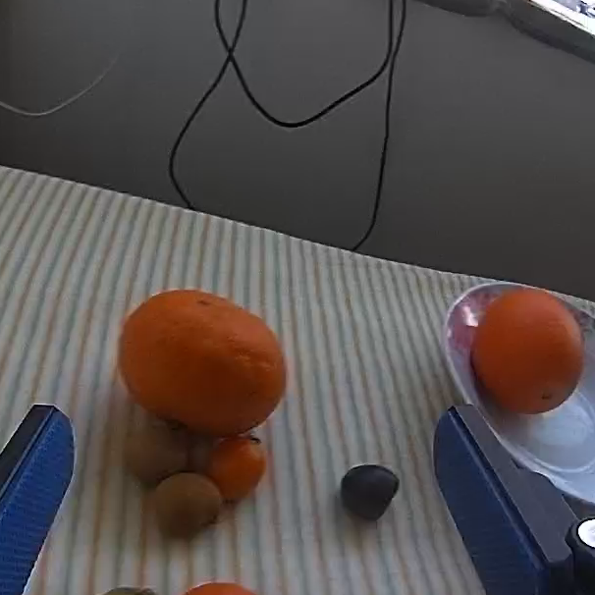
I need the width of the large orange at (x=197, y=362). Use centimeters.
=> approximately 7.1 cm
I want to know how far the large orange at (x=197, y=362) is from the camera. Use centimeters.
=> approximately 23.0 cm
